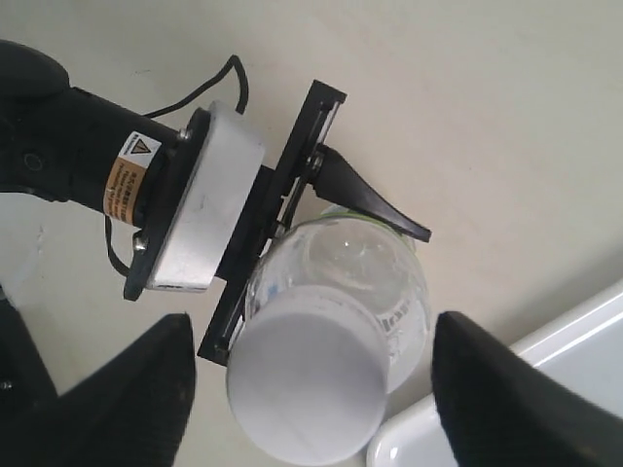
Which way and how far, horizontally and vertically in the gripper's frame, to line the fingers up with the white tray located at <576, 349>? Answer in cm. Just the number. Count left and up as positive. [-15.7, -10.0]
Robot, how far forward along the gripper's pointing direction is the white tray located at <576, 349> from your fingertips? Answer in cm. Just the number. 13.6
